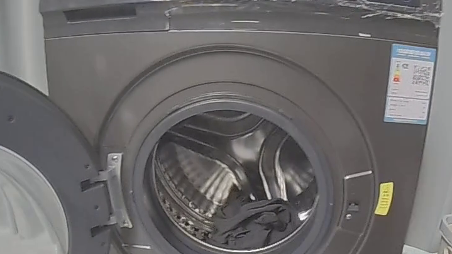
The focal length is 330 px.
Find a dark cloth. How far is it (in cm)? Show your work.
Location: (247, 225)
Opposite edges: (213, 224), (289, 224)
Size in the image = 289 - 213 = 76 px
True size ≈ 16.1 cm
Depth = focal length · true size / size in the image = 330 · 16.1 / 76 = 69.9 cm
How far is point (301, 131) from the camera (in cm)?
46.7
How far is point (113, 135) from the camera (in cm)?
48.2
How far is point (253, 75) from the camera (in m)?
0.447
